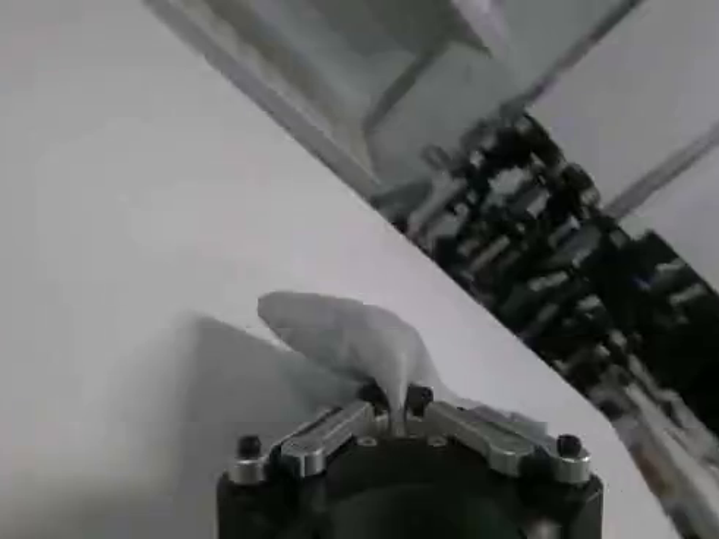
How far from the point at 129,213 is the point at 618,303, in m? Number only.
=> 1.671
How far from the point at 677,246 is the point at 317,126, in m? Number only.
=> 1.855
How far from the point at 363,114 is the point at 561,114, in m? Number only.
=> 0.783
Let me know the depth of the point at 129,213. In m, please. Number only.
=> 0.269
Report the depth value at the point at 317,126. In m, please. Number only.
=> 0.941
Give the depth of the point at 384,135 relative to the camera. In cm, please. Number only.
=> 116.1
